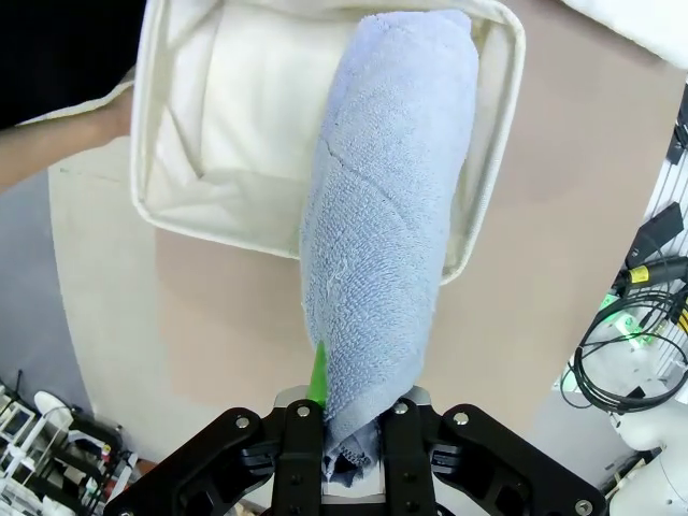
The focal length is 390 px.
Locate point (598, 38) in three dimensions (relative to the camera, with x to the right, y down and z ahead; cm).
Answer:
(27.7, -24.4, 30.7)

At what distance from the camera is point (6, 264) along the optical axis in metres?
1.61

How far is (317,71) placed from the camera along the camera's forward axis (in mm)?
349

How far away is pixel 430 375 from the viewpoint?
523mm

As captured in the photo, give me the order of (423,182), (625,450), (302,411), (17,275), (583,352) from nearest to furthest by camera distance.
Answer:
(302,411) → (423,182) → (583,352) → (17,275) → (625,450)

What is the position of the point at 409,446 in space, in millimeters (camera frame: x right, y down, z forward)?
(18, 50, 97)

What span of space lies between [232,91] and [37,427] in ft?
9.03

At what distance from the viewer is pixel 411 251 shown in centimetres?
13.7

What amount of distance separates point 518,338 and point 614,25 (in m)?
0.41

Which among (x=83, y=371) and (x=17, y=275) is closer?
(x=17, y=275)

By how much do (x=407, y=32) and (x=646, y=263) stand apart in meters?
0.65

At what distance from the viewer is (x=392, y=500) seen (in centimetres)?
7.8

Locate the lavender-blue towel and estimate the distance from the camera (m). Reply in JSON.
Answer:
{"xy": [387, 214], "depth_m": 0.140}

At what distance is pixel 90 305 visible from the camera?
163.2cm

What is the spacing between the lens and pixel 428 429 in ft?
0.36

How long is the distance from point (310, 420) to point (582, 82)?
42.4cm

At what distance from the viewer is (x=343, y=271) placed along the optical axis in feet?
0.44

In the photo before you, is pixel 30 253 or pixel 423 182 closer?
pixel 423 182
